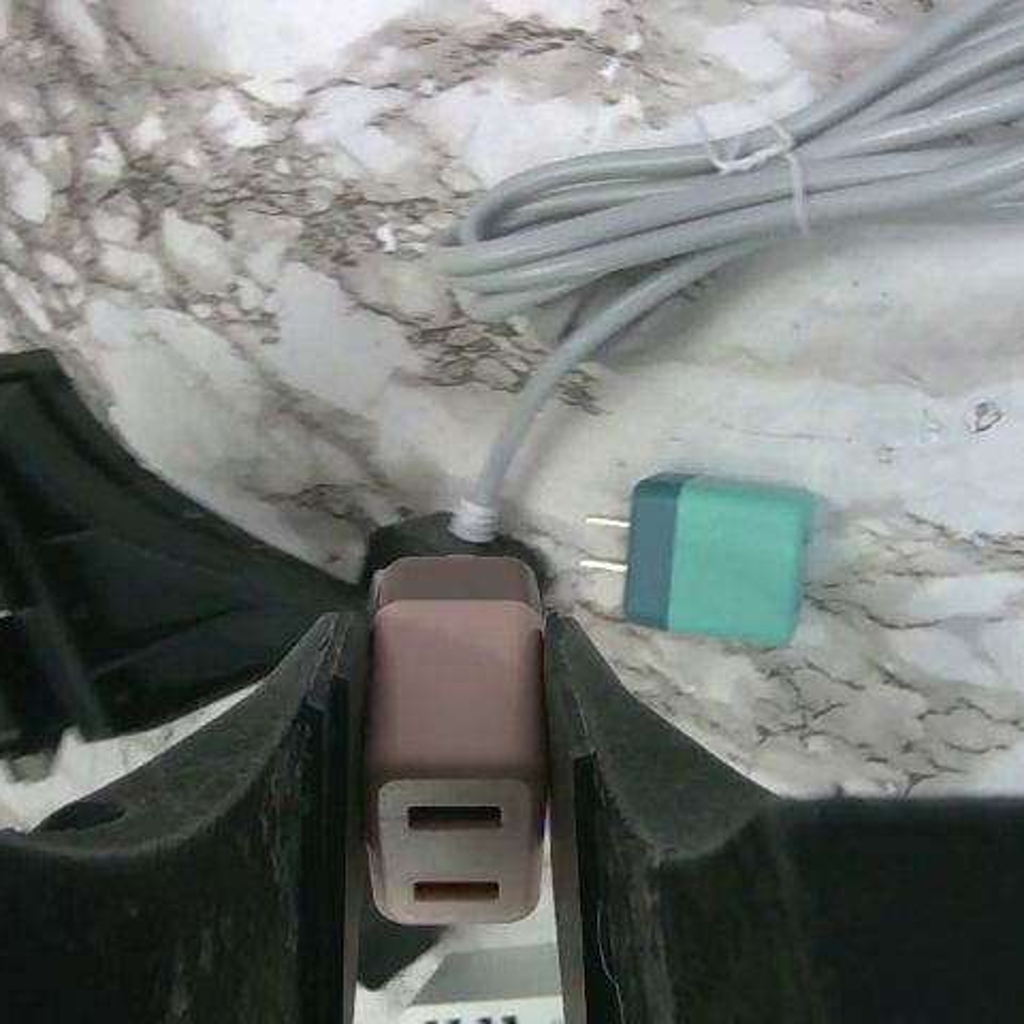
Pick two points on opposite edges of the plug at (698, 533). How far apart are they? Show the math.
Actual size ≈ 4.2 cm
Endpoints: (685, 632), (707, 476)
Apparent size = √((707 - 685)² + (632 - 476)²) = 158 px
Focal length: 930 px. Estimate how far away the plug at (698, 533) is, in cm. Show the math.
Distance = focal length · actual size / apparent size = 930 · 4.2 / 158 = 24.7 cm
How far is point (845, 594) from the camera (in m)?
0.254
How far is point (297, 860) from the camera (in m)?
0.078
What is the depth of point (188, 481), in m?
0.358
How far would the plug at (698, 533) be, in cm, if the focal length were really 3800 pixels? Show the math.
Distance = focal length · actual size / apparent size = 3800 · 4.2 / 158 = 101.0 cm
